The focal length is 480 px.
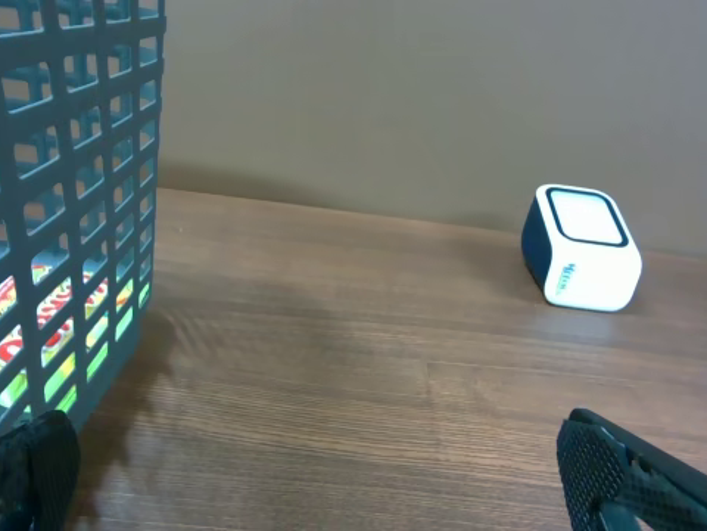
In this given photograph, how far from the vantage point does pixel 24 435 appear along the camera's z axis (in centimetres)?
7.6

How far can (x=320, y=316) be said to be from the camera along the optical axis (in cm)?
42.6

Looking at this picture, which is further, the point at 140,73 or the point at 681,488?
the point at 140,73

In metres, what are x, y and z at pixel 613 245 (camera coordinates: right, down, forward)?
(0.256, -0.020, 0.487)

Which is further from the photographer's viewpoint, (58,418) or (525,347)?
(525,347)

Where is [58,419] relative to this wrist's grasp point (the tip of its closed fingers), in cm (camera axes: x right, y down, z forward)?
(-4.9, -0.5, -0.9)

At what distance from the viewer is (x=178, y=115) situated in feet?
1.926

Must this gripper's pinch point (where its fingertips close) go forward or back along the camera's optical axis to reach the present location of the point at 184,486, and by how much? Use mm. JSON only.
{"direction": "forward", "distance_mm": 172}

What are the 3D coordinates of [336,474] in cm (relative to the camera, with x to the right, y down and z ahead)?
(-1.1, 12.7, 29.0)

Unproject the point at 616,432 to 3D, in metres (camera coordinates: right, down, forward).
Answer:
(0.044, 0.028, 0.083)

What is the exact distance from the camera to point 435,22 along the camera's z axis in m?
0.523

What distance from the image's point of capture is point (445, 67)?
0.547 metres

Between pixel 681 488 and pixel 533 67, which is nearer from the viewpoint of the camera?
pixel 681 488

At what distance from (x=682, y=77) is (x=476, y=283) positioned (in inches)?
12.81

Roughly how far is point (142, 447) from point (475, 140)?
19.28 inches

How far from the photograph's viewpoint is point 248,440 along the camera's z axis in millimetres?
302

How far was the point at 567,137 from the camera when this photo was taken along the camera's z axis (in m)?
0.585

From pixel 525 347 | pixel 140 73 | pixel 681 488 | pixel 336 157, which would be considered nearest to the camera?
pixel 681 488

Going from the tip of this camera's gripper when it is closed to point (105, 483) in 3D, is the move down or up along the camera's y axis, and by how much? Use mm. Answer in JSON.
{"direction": "down", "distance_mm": 90}

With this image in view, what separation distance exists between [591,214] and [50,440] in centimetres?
53.5

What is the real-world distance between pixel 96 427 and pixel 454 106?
1.608 ft

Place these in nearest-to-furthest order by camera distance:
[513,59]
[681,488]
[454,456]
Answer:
[681,488], [454,456], [513,59]

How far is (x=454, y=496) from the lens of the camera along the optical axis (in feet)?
0.948

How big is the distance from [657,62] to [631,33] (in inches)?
1.85

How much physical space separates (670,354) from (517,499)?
0.251m

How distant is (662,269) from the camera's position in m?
0.603

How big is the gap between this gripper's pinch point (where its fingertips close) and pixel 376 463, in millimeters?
226
